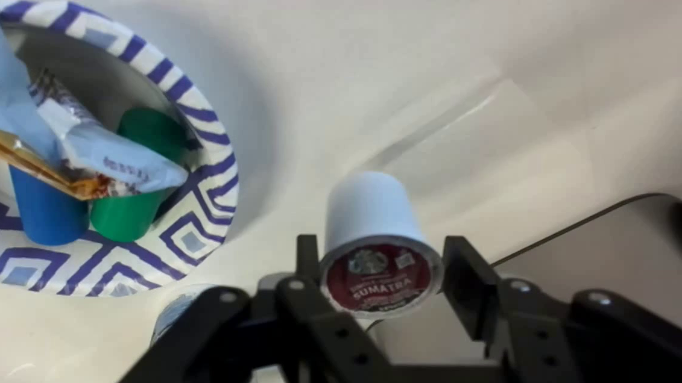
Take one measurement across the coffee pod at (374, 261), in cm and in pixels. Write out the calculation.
Physical size ≈ 5.9 cm
Opposite edges: (335, 186), (402, 314)
Size in pixels = √((402 − 335)² + (314 − 186)²) = 144 px
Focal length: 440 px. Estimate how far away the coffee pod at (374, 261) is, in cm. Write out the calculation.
Distance = focal length × physical size / size in pixels = 440 × 5.9 / 144 = 18.0 cm
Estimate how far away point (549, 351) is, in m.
0.090
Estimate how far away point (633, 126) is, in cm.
24.0
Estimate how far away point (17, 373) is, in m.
0.338
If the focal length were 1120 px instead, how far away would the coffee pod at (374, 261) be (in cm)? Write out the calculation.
Distance = focal length × physical size / size in pixels = 1120 × 5.9 / 144 = 45.9 cm
